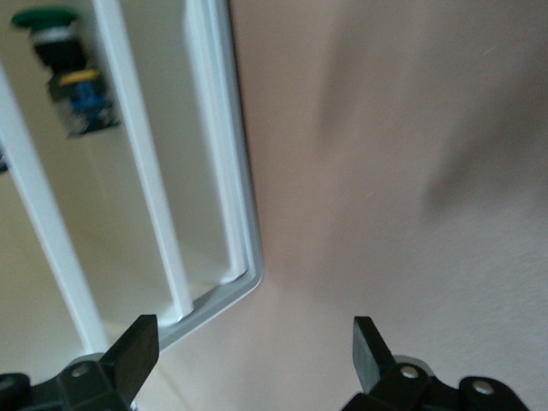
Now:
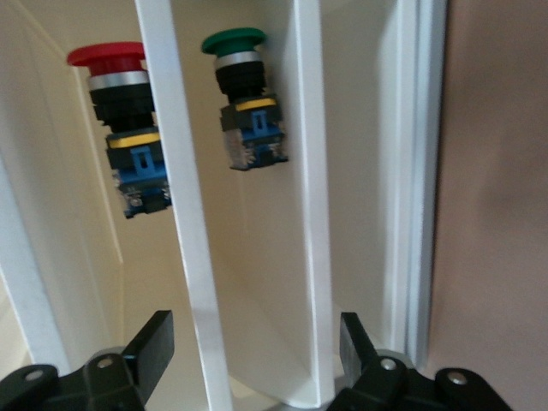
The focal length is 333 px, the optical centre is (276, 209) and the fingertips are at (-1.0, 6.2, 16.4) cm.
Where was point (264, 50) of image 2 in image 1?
[79, 27]
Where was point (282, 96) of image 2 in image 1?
[103, 68]
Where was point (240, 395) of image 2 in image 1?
[114, 331]
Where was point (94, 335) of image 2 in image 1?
out of view
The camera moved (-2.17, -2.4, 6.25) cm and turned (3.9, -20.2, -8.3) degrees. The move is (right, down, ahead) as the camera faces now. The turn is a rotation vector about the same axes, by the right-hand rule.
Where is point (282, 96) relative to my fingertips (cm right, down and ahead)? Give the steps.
In image 1: (103, 68)
Lens distortion: small, but the shift is too small to rely on once the turn is undone
Estimated depth ≈ 18.8 cm
Right of the camera = (x - centre x) · depth / focal length = (282 - 276) · 18.8 / 333 = 0.3 cm
Down from the camera = (y - centre y) · depth / focal length = (96 - 209) · 18.8 / 333 = -6.4 cm
From the fingertips = (right, down, depth) - fingertips = (0.3, -6.4, 18.8) - (-1.0, 6.2, 16.4) = (1.3, -12.6, 2.4) cm
Between the fingers? no
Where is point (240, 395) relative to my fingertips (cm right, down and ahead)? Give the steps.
In image 1: (114, 331)
Lens distortion: small
Without the rotation = (114, 331) rotated by (-3.9, 20.2, 8.3) degrees = (224, 328)
Parallax in y = 328 - 395 = -67 px
Pixels from centre = 328 - 209 = 119 px
Depth = (focal length · move down - pixels from centre · move ahead) / parallax = (333 · (-2.4) - 119 · 6.25) / (-67) = (-799.2 - 743.75) / (-67) = -1542.95 / (-67) = 23.0 cm
Right of the camera ≈ -2.5 cm
Down from the camera ≈ 13.0 cm
From the fingertips = (right, down, depth) - fingertips = (-2.5, 13.0, 23.0) - (-1.0, 6.2, 16.4) = (-1.5, 6.8, 6.6) cm
Between the fingers? no
